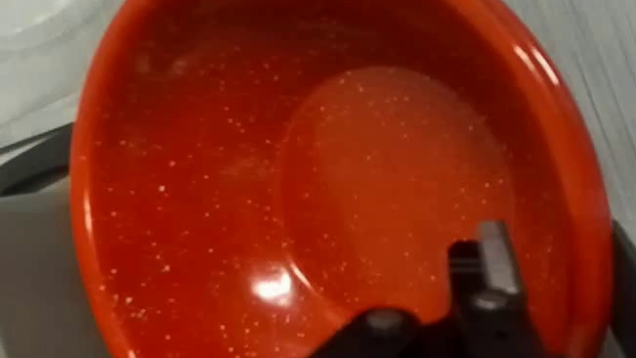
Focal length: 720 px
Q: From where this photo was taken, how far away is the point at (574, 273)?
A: 15.0cm
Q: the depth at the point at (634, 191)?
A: 19.4cm
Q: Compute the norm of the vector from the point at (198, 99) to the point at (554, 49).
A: 11.4cm
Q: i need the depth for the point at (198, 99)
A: 24.2cm
